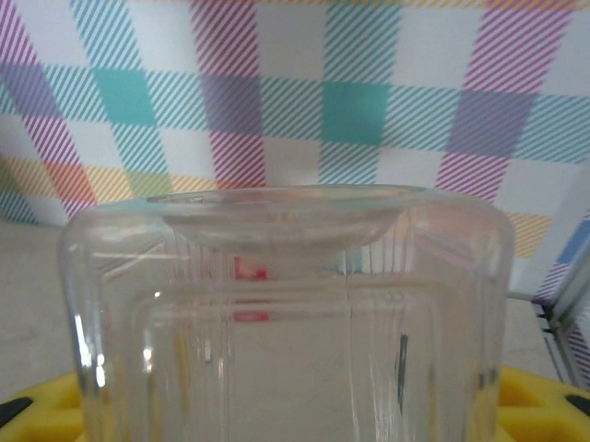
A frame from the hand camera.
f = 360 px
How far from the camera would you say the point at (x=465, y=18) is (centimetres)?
about 41cm
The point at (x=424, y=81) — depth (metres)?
about 0.45m
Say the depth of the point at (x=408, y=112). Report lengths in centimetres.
about 48cm
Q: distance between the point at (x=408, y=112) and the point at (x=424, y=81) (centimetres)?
about 4cm
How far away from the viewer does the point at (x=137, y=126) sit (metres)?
about 0.58m
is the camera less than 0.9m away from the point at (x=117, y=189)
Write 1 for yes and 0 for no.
1
